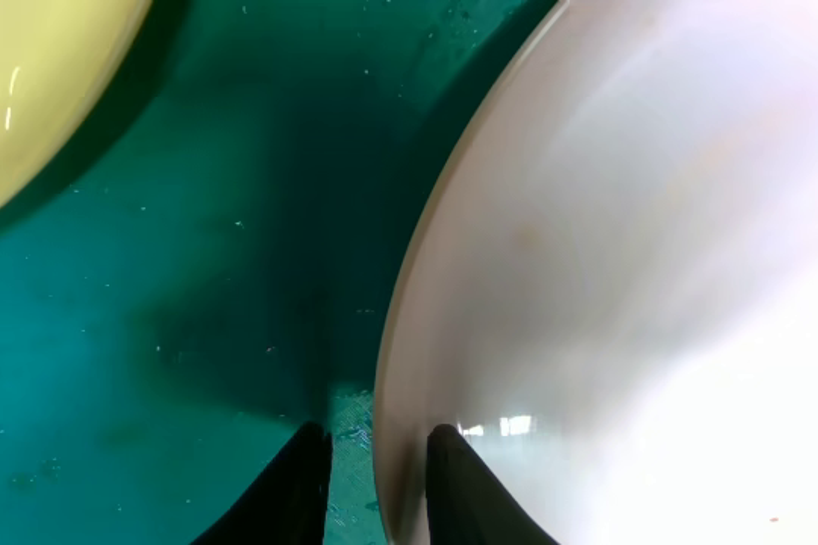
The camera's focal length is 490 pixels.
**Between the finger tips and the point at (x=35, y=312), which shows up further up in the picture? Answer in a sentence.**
The point at (x=35, y=312) is further up in the picture.

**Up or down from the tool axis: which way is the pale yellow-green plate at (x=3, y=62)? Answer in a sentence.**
In the gripper's own frame, pointing straight at the pale yellow-green plate at (x=3, y=62) requires the gripper to move up.

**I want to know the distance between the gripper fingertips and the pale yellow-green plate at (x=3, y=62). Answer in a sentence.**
From the fingertips, the distance to the pale yellow-green plate comes to 92 millimetres.

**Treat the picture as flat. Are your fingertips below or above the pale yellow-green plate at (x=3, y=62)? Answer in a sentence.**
In the picture, the fingertips are below the pale yellow-green plate at (x=3, y=62).

